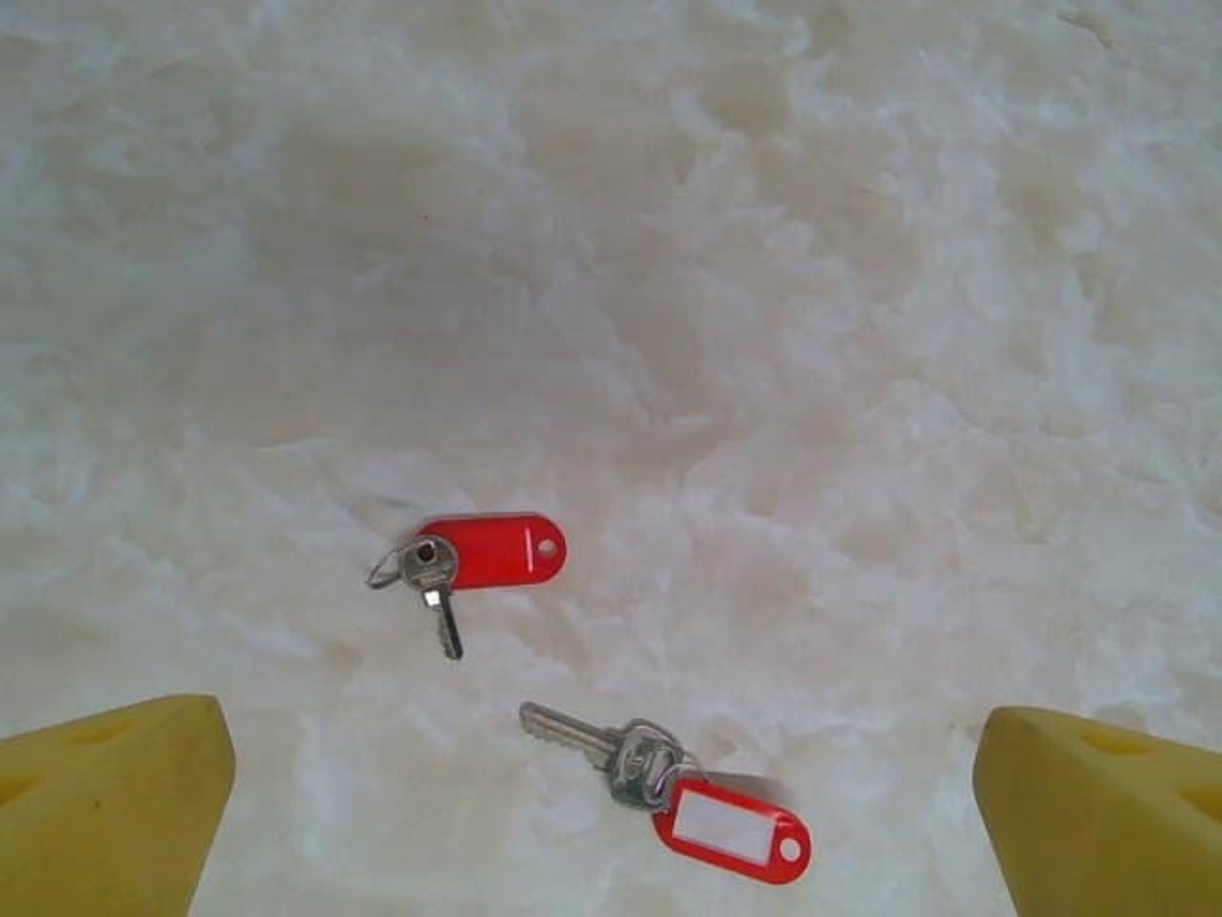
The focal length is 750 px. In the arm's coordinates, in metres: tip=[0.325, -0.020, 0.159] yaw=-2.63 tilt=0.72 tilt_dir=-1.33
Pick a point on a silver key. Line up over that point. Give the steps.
Silver key: pixel (638, 755)
Where the gripper would land: (495, 681)
Gap right in the picture ≈ 0.046 m
Gap up in the picture ≈ -0.022 m
Picture right, in the arm's axes = (cos(yaw), sin(yaw)) = (cos(-2.63), sin(-2.63)) = (-0.872, -0.490)
Picture up, in the arm's axes = (-sin(yaw), cos(yaw)) = (0.490, -0.872)
Move = gap right × picture right + gap up × picture up = 0.046 × (-0.872, -0.490) + (-0.022) × (0.490, -0.872) = (-0.051, -0.003) m
New position = tip + move = (0.325, -0.020) + (-0.051, -0.003) = (0.274, -0.023) m
Distance to move = √((-0.051)² + (-0.003)²) = 0.051 m
Already lined up (within 0.02 m)? 0.051 ≥ 0.02, so no
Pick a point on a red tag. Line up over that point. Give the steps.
Red tag: pixel (503, 549)
Where the gripper would land: (495, 681)
Gap right in the picture ≈ 0.001 m
Gap up in the picture ≈ 0.041 m
Picture right, in the arm's axes = (cos(yaw), sin(yaw)) = (cos(-2.63), sin(-2.63)) = (-0.872, -0.490)
Picture up, in the arm's axes = (-sin(yaw), cos(yaw)) = (0.490, -0.872)
Move = gap right × picture right + gap up × picture up = 0.001 × (-0.872, -0.490) + 0.041 × (0.490, -0.872) = (0.019, -0.036) m
New position = tip + move = (0.325, -0.020) + (0.019, -0.036) = (0.344, -0.056) m
Distance to move = √(0.019² + (-0.036)²) = 0.041 m
Already lined up (within 0.02 m)? 0.041 ≥ 0.02, so no
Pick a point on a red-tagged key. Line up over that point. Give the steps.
Red-tagged key: pixel (728, 830)
Where the gripper would land: (495, 681)
Gap right in the picture ≈ 0.073 m
Gap up in the picture ≈ -0.044 m
Picture right, in the arm's axes = (cos(yaw), sin(yaw)) = (cos(-2.63), sin(-2.63)) = (-0.872, -0.490)
Picture up, in the arm's axes = (-sin(yaw), cos(yaw)) = (0.490, -0.872)
Move = gap right × picture right + gap up × picture up = 0.073 × (-0.872, -0.490) + (-0.044) × (0.490, -0.872) = (-0.085, 0.003) m
New position = tip + move = (0.325, -0.020) + (-0.085, 0.003) = (0.240, -0.017) m
Distance to move = √((-0.085)² + 0.003²) = 0.085 m
Already lined up (within 0.02 m)? 0.085 ≥ 0.02, so no
